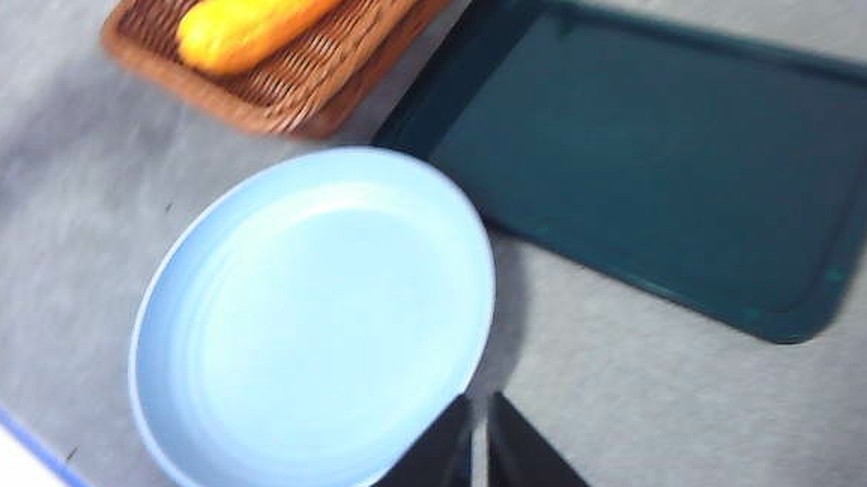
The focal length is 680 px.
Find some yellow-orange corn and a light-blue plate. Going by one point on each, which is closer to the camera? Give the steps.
Yellow-orange corn: at (245, 23), depth ≈ 42.5 cm
Light-blue plate: at (316, 316), depth ≈ 37.4 cm
Compare the depths: 37.4 < 42.5
Closer to the camera: light-blue plate
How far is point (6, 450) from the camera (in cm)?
37.9
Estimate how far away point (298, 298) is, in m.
0.38
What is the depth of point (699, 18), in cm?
40.8
